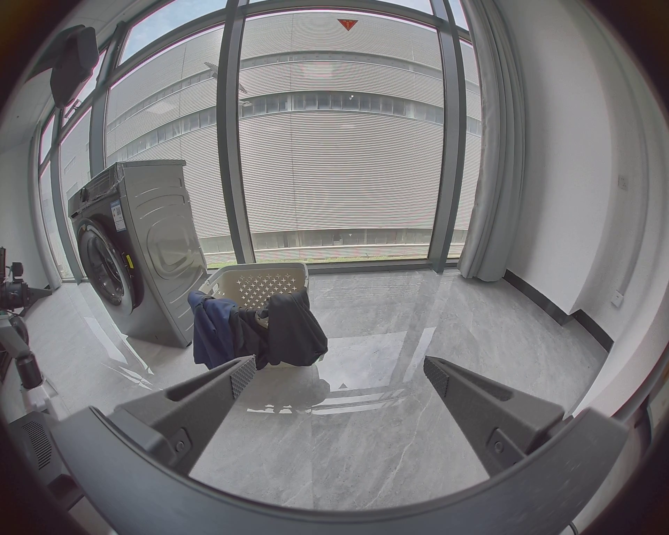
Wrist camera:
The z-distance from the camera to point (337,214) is 48.8 in.
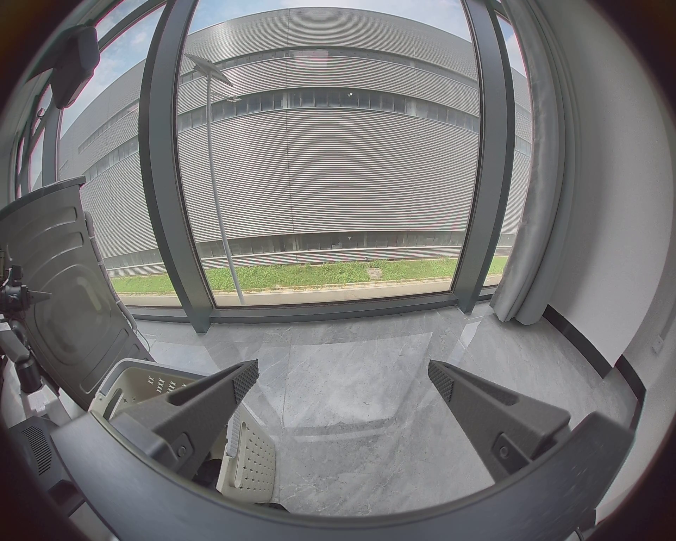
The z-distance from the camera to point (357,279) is 37.1 in.
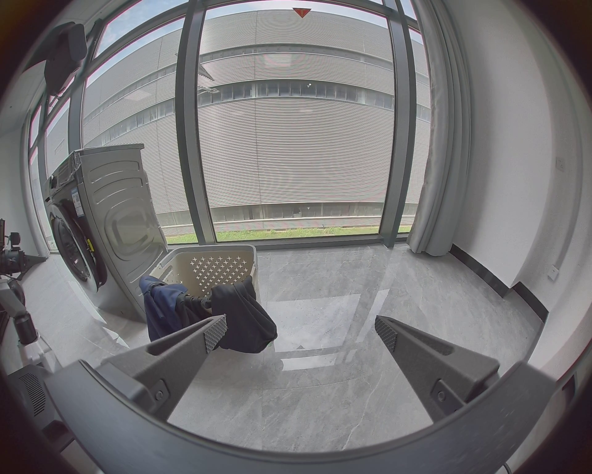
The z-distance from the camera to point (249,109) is 33.3 in.
